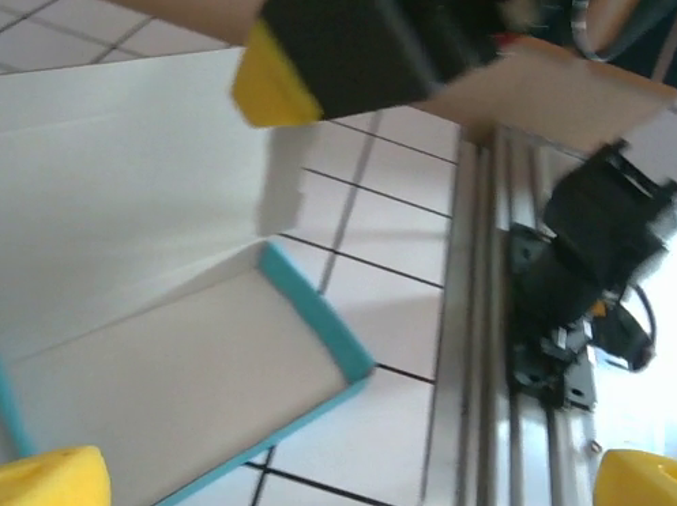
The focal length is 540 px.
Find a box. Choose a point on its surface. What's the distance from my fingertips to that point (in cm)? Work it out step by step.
Where the fingertips would meet: at (351, 476), depth ≈ 9.4 cm
Box: at (98, 206), depth ≈ 29.4 cm
Ahead = object depth - fingertip depth = 29.4 - 9.4 = 20.0 cm
Right of the fingertips ≈ -13.6 cm
Down from the fingertips ≈ -7.5 cm
Total distance = sqrt(ahead^2 + right^2 + down^2) = sqrt(20.0^2 + (-13.6)^2 + (-7.5)^2) = 25.3 cm
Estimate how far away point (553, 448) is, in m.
0.386
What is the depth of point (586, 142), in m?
0.696
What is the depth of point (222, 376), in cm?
35.6
